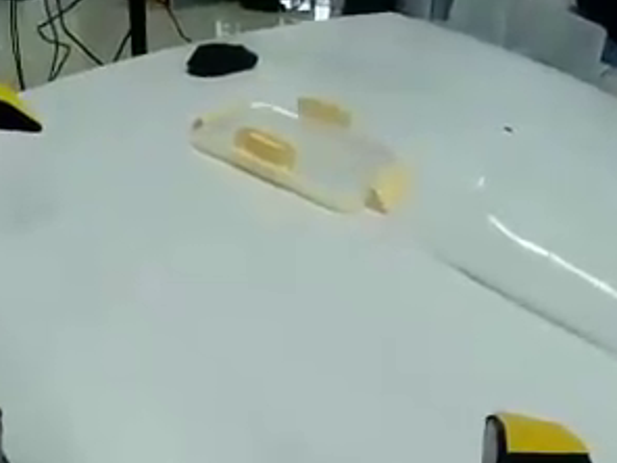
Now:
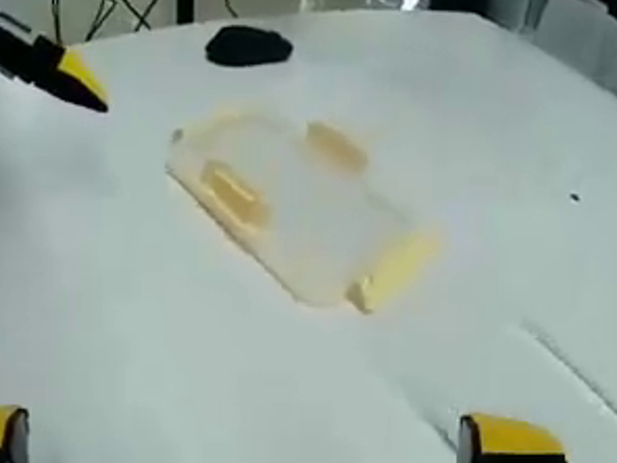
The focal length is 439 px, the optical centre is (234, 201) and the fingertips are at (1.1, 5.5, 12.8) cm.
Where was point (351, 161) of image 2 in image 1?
[338, 120]
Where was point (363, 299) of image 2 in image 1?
[380, 203]
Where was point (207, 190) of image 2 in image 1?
[240, 152]
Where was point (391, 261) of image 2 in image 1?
[390, 180]
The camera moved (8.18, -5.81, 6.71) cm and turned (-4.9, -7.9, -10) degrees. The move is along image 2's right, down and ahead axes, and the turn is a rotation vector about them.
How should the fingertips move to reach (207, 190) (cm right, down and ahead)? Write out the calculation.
In image 1: (240, 152)
Lens distortion: small
Without the rotation = (240, 152) rotated by (4.9, 7.9, 10) degrees = (313, 120)
Parallax in x = 313 - 207 = 106 px
Pixels from centre = 313 - 234 = 79 px
Depth = (focal length × move right - pixels from centre × move ahead) / parallax = (439 × 8.18 - 79 × 6.71) / 106 = (3591.02 - 530.09) / 106 = 3060.93 / 106 = 28.9 cm
Right of the camera = (x - centre x) × depth / focal length = (207 - 234) × 28.9 / 439 = -1.8 cm
Down from the camera = (y - centre y) × depth / focal length = (190 - 201) × 28.9 / 439 = -0.7 cm
Offset = (right, down, depth) - fingertips = (-1.8, -0.7, 28.9) - (1.1, 5.5, 12.8) = (-2.9, -6.2, 16.1) cm
Between the fingers? no
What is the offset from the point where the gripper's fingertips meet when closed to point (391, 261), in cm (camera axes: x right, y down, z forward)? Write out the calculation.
In image 1: (390, 180)
Lens distortion: small
Without the rotation = (390, 180) rotated by (4.9, 7.9, 10) degrees = (468, 175)
Parallax in y = 175 - 261 = -86 px
Pixels from centre = 175 - 201 = -26 px
Depth = (focal length × move down - pixels from centre × move ahead) / parallax = (439 × (-5.81) - (-26) × 6.71) / (-86) = (-2550.59 - (-174.46)) / (-86) = -2376.13 / (-86) = 27.6 cm
Right of the camera ≈ 10.5 cm
Down from the camera ≈ 4.0 cm
Offset = (right, down, depth) - fingertips = (10.5, 4.0, 27.6) - (1.1, 5.5, 12.8) = (9.4, -1.5, 14.8) cm
Between the fingers? no
